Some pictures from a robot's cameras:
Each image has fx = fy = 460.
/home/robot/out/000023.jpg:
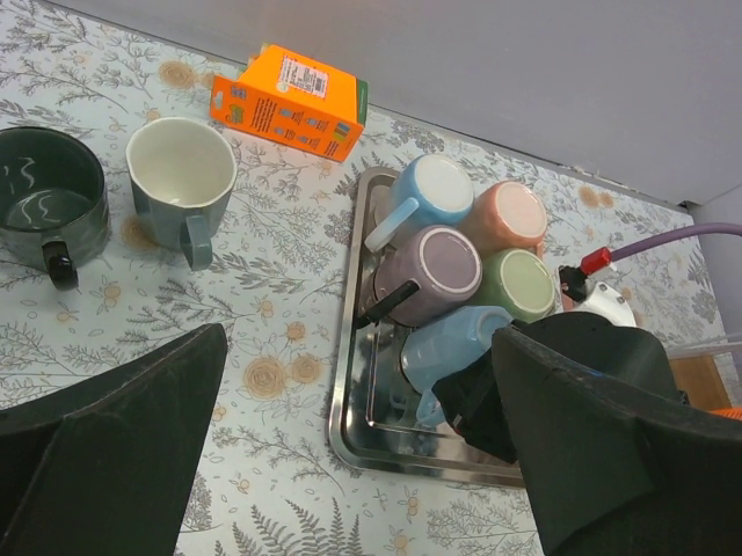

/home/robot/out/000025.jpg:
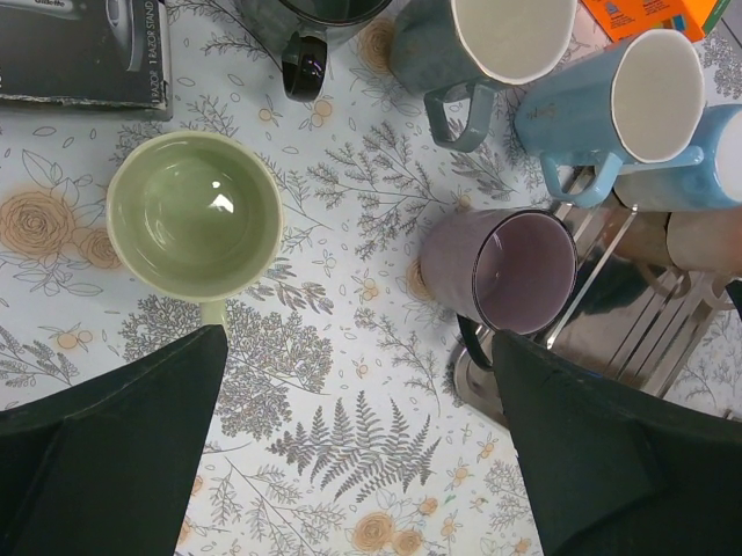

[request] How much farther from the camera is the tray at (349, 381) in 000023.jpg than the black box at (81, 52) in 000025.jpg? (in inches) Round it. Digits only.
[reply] 9
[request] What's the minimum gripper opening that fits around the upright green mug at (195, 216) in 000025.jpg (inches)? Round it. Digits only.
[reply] 3
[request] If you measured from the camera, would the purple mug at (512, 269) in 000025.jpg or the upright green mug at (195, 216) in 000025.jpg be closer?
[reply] upright green mug
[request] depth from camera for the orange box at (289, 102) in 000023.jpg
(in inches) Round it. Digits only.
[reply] 18
